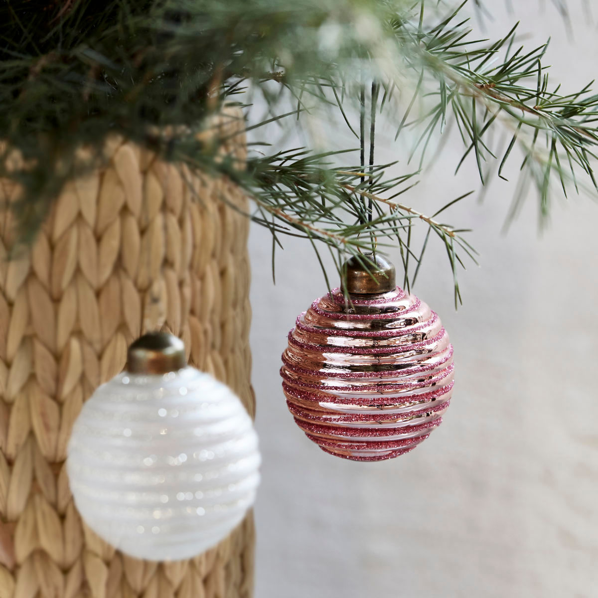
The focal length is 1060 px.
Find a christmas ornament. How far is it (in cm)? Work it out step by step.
Location: (163, 457)
Edge pixels: (158, 333), (167, 559)
Span in pixels = √((167 - 158)² + (559 - 333)²) = 226 px
True span ≈ 8.7 cm
Distance from the camera = focal length · true span / span in pixels = 1060 · 8.7 / 226 = 40.8 cm
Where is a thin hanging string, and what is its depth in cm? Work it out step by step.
Location: (371, 141)
Edge pixels: (370, 222), (374, 81)
Span in pixels = √((374 - 370)² + (222 - 81)²) = 141 px
True span ≈ 6.9 cm
Distance from the camera = focal length · true span / span in pixels = 1060 · 6.9 / 141 = 51.9 cm
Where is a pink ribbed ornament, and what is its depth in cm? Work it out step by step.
Location: (368, 371)
Edge pixels: (352, 459), (382, 260)
Span in pixels = √((382 - 352)² + (459 - 260)²) = 201 px
True span ≈ 10.1 cm
Distance from the camera = focal length · true span / span in pixels = 1060 · 10.1 / 201 = 53.3 cm
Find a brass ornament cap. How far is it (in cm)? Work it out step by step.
Location: (156, 354)
Edge pixels: (126, 358), (184, 350)
Span in pixels = √((184 - 126)² + (358 - 350)²) = 59 px
True span ≈ 2.3 cm
Distance from the camera = focal length · true span / span in pixels = 1060 · 2.3 / 59 = 41.3 cm
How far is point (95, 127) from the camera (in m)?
0.407
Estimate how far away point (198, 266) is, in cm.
48.1
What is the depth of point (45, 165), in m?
0.396
